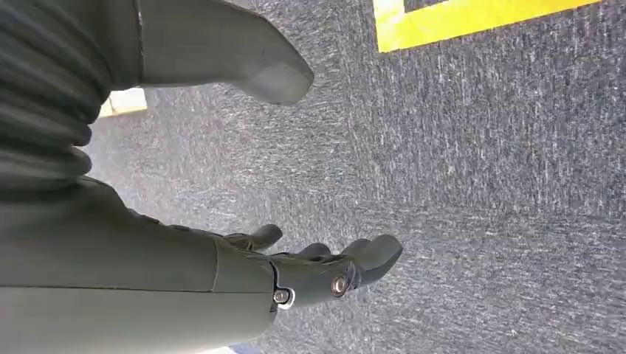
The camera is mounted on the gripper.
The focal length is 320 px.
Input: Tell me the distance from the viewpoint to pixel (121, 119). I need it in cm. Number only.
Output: 151.8
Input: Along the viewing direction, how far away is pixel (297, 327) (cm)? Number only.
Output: 103.8
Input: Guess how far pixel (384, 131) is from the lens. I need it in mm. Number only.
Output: 659
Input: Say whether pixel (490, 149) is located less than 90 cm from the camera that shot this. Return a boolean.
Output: true
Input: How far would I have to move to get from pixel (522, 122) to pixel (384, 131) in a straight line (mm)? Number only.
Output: 242
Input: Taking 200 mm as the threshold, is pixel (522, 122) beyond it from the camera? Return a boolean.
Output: true
